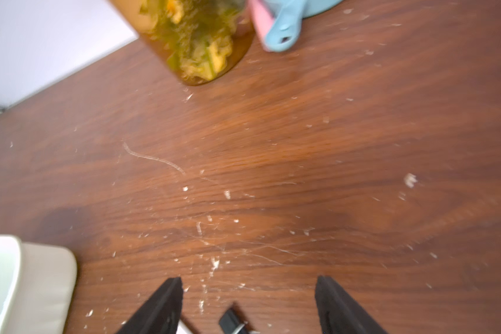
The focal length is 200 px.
Would moving the gripper 63 millimeters in its pointing direction leave it still before the glossy black flash drive seen at 237,332? No
How far do I shift left or right to line up with the glossy black flash drive seen at 237,332? Roughly 6 millimeters left for the glossy black flash drive seen at 237,332.
